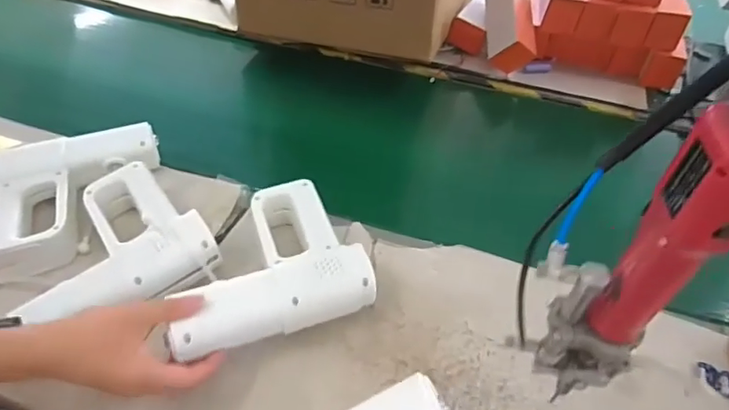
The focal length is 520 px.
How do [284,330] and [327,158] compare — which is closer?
[284,330]

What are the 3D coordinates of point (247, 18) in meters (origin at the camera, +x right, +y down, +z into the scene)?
(-0.211, -0.334, 0.935)

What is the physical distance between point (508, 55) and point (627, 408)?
609mm

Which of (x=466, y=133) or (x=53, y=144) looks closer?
(x=53, y=144)

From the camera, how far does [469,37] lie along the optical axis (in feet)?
3.17

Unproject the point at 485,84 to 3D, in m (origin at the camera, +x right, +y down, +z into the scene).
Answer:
(0.213, -0.212, 0.929)

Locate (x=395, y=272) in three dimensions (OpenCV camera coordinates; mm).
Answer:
(36, 79, 614)

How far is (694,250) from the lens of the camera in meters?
0.24

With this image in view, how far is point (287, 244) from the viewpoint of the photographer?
0.64 metres

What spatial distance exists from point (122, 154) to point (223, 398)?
0.36 metres

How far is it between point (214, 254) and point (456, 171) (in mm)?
605

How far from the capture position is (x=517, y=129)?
99.0 centimetres

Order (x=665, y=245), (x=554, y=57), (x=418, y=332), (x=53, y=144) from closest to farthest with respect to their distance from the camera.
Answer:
(x=665, y=245) → (x=418, y=332) → (x=53, y=144) → (x=554, y=57)

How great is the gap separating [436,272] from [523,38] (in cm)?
48.7

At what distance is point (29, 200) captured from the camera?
0.63m

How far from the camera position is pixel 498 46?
0.91 meters

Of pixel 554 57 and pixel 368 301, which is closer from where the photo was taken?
pixel 368 301

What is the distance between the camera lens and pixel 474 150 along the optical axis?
40.69 inches

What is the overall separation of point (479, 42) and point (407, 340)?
2.025 ft

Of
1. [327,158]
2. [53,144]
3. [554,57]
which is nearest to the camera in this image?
[53,144]

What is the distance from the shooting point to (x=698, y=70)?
3.524 feet

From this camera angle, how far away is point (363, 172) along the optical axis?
1.12 metres

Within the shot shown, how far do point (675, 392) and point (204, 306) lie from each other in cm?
46.6
